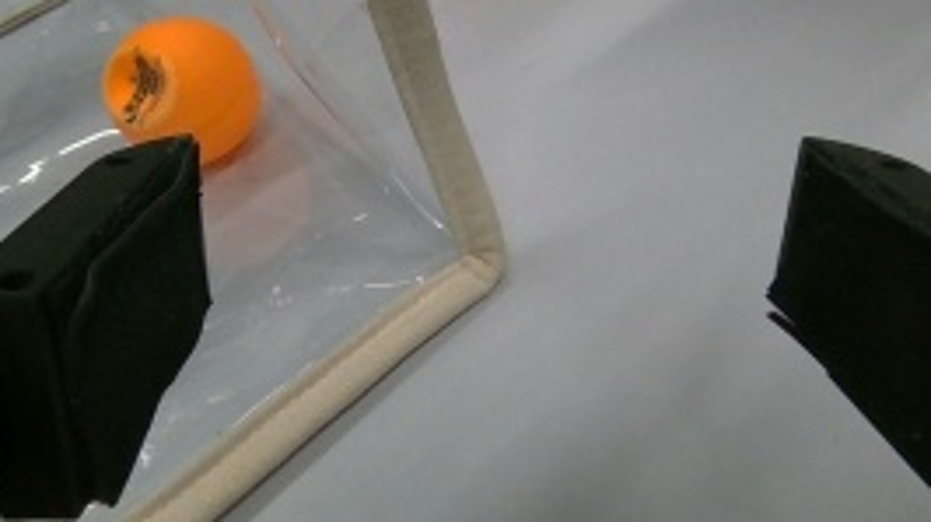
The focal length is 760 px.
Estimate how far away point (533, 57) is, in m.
0.229
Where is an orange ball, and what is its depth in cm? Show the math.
Position in the image: (180, 85)
Opposite edges: (110, 62), (257, 109)
Size in pixels = sqrt((257 - 110)^2 + (109 - 62)^2) = 154 px
Physical size ≈ 4.0 cm
Distance = focal length * physical size / size in pixels = 760 * 4.0 / 154 = 19.7 cm
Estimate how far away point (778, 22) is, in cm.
22.0
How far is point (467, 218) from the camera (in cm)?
16.6
